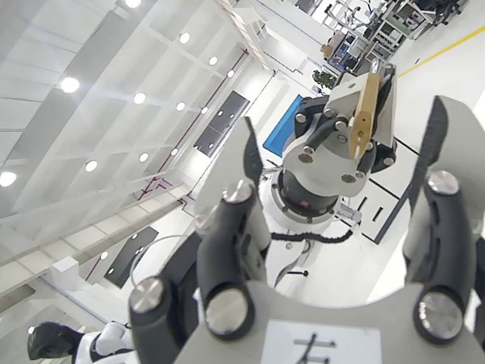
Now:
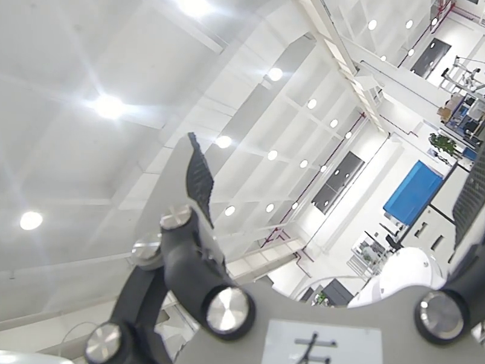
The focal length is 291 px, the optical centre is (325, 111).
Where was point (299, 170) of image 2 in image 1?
[175, 113]
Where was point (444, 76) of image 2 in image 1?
[327, 12]
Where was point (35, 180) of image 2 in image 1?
out of view
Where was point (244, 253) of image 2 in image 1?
[118, 208]
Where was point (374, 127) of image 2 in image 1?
[259, 65]
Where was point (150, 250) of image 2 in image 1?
moved
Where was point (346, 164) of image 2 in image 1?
[230, 104]
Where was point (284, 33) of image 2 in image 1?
out of view
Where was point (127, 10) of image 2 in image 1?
out of view
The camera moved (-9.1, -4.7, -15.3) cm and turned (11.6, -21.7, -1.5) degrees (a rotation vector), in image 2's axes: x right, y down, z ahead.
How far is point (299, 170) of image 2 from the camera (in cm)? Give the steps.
In image 1: (175, 113)
Lens distortion: small
With the camera's turn undone = (175, 113) rotated by (-11.6, 21.7, 1.5) degrees = (295, 168)
Shift in x = 295 − 299 = -4 px, too small to triangulate
Depth ≈ 634.5 cm
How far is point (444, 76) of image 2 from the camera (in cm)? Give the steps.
In image 1: (327, 12)
Lens distortion: small
With the camera's turn undone = (327, 12) rotated by (-11.6, 21.7, 1.5) degrees = (443, 71)
Shift in y = 71 − 76 = -5 px, too small to triangulate
Depth ≈ 600.7 cm
